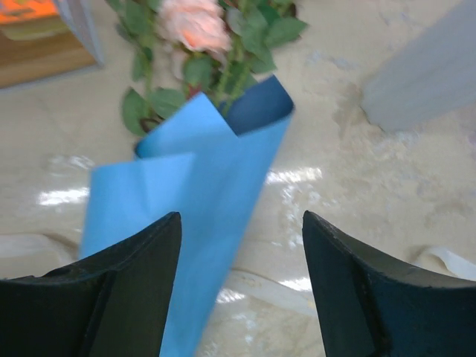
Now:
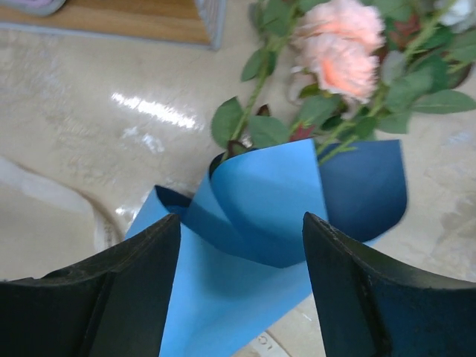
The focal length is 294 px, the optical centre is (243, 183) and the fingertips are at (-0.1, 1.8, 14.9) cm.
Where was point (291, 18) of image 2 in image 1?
[150, 18]
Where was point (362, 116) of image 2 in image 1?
[234, 66]
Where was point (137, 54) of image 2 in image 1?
[37, 95]
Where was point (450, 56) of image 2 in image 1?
[273, 2]
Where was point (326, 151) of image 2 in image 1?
[222, 103]
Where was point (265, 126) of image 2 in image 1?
[163, 98]
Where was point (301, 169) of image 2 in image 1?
[207, 118]
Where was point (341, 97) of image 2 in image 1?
[209, 55]
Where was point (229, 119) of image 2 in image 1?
[135, 108]
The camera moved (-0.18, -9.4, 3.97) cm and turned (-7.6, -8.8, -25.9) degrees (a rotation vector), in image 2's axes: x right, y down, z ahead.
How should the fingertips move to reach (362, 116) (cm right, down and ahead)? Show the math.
Same point in image 1: (234, 66)
Lens distortion: small
Corrected for the turn = (234, 66) rotated by (7.6, 8.8, 25.9) degrees = (345, 35)
Disparity in y = 35 - 116 = -81 px
Pixels from centre = 35 - 183 = -148 px
Depth = (focal length * move down - pixels from centre * move ahead) / disparity = (294 * (-9.4) - (-148) * 3.97) / (-81) = (-2763.6 - (-587.56)) / (-81) = -2176.04 / (-81) = 26.9 cm
Right of the camera = (x - centre x) * depth / focal length = (362 - 243) * 26.9 / 294 = 10.9 cm
Down from the camera = (y - centre y) * depth / focal length = (116 - 183) * 26.9 / 294 = -6.1 cm
From the fingertips = (right, down, depth) - fingertips = (10.9, -6.1, 26.9) - (-0.1, 1.8, 14.9) = (11.0, -7.9, 12.0) cm
Is that point where the fingertips would close? no
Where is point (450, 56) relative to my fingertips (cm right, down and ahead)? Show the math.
Same point in image 1: (273, 2)
Lens distortion: small
Corrected for the turn = (273, 2) rotated by (7.6, 8.8, 25.9) degrees = (422, -19)
Disparity in y = -19 - 56 = -75 px
Pixels from centre = -19 - 183 = -202 px
Depth = (focal length * move down - pixels from centre * move ahead) / disparity = (294 * (-9.4) - (-202) * 3.97) / (-75) = (-2763.6 - (-801.94)) / (-75) = -1961.66 / (-75) = 26.2 cm
Right of the camera ≈ 18.7 cm
Down from the camera ≈ -11.5 cm
From the fingertips = (right, down, depth) - fingertips = (18.7, -11.5, 26.2) - (-0.1, 1.8, 14.9) = (18.8, -13.3, 11.3) cm
Is that point where the fingertips would close? no
